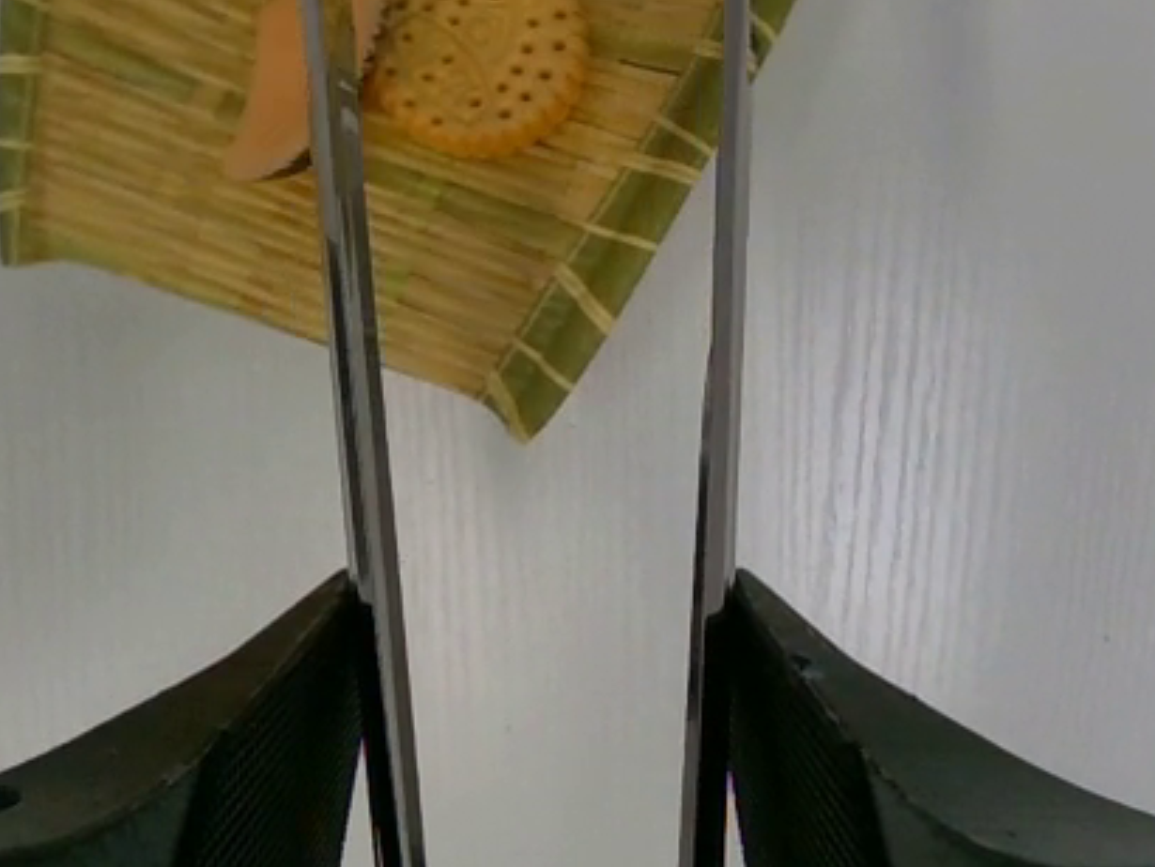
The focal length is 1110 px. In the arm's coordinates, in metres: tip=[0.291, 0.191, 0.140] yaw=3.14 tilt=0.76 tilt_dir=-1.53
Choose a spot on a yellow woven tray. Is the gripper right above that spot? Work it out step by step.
Yellow woven tray: pixel (505, 260)
Going straight down, the gripper lands at: (564, 463)
Gap right in the picture ≈ -0.012 m
Gap up in the picture ≈ 0.048 m
Picture right, in the arm's axes = (cos(yaw), sin(yaw)) = (cos(3.14), sin(3.14)) = (-1.000, 0.002)
Picture up, in the arm's axes = (-sin(yaw), cos(yaw)) = (-0.002, -1.000)
Move = gap right · picture right + gap up · picture up = -0.012 · (-1.000, 0.002) + 0.048 · (-0.002, -1.000) = (0.012, -0.048) m
New position = tip + move = (0.291, 0.191) + (0.012, -0.048) = (0.303, 0.143) m
Distance to move = √(0.012² + (-0.048)²) = 0.049 m
Lined up (within 0.02 m)? 0.049 ≥ 0.02, so no
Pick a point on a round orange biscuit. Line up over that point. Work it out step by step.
Round orange biscuit: pixel (483, 46)
Going straight down, the gripper lands at: (564, 463)
Gap right in the picture ≈ -0.017 m
Gap up in the picture ≈ 0.092 m
Picture right, in the arm's axes = (cos(yaw), sin(yaw)) = (cos(3.14), sin(3.14)) = (-1.000, 0.002)
Picture up, in the arm's axes = (-sin(yaw), cos(yaw)) = (-0.002, -1.000)
Move = gap right · picture right + gap up · picture up = -0.017 · (-1.000, 0.002) + 0.092 · (-0.002, -1.000) = (0.017, -0.092) m
New position = tip + move = (0.291, 0.191) + (0.017, -0.092) = (0.308, 0.099) m
Distance to move = √(0.017² + (-0.092)²) = 0.094 m
Lined up to begin with (within 0.02 m)? 0.094 ≥ 0.02, so no
